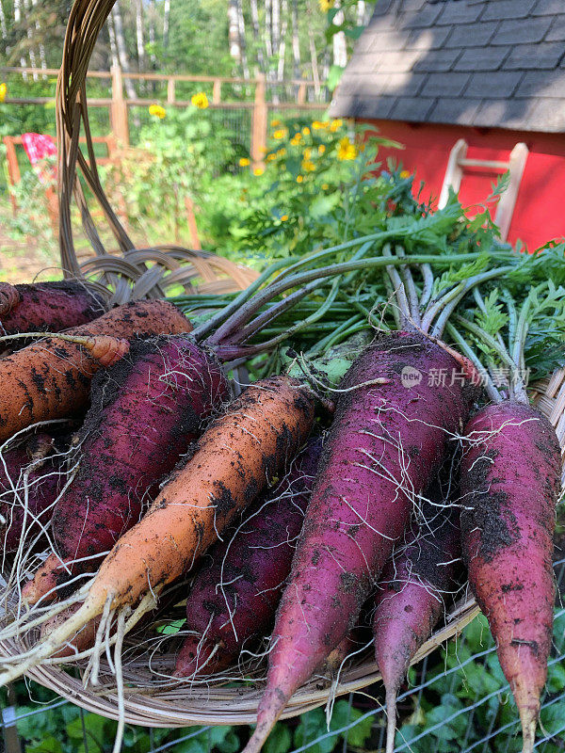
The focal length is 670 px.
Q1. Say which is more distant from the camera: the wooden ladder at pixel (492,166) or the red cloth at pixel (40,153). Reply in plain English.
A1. It would be the red cloth.

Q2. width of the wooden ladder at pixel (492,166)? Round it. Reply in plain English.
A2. My estimate is 0.4 metres.

